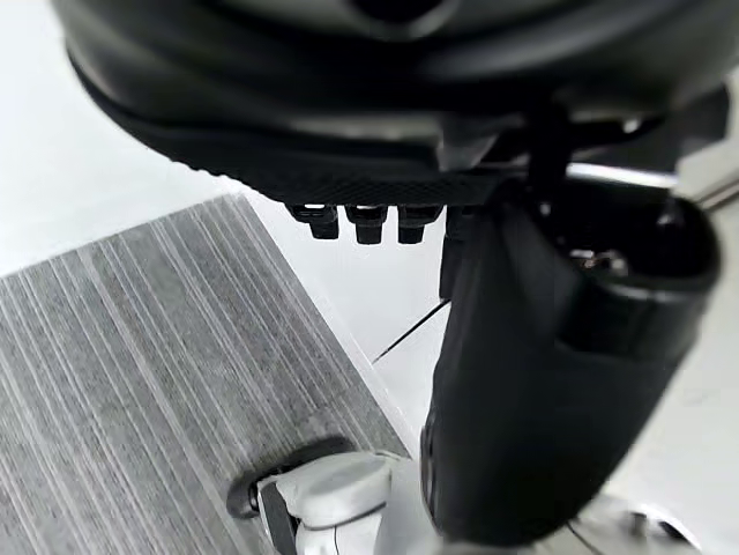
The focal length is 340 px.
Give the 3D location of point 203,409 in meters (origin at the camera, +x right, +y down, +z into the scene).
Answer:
(-0.273, 0.175, 0.523)

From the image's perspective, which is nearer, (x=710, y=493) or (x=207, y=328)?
(x=710, y=493)

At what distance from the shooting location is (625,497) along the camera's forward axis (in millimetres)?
208

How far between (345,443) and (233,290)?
31.6 centimetres

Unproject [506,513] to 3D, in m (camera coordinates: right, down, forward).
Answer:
(0.022, 0.039, 0.061)

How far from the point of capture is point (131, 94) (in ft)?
0.159

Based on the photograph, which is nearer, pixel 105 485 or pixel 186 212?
pixel 105 485

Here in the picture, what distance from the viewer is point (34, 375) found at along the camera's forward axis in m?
0.481

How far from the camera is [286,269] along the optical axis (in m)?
0.625

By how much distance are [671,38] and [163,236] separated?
68.9 centimetres

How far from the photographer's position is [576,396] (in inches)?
1.86

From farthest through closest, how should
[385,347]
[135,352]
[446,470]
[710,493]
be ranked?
[135,352] > [385,347] > [710,493] > [446,470]

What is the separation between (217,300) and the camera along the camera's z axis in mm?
578

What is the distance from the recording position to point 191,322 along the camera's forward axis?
55.7cm

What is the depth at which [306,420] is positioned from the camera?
0.554m

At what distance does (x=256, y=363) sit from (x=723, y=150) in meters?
0.575

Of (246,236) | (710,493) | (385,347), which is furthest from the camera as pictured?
(246,236)

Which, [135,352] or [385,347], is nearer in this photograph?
[385,347]

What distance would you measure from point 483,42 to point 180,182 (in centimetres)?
65.4

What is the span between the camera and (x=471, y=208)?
0.234ft

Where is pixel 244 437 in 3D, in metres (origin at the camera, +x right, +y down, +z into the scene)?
(-0.213, 0.218, 0.525)

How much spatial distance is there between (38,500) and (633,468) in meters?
0.666
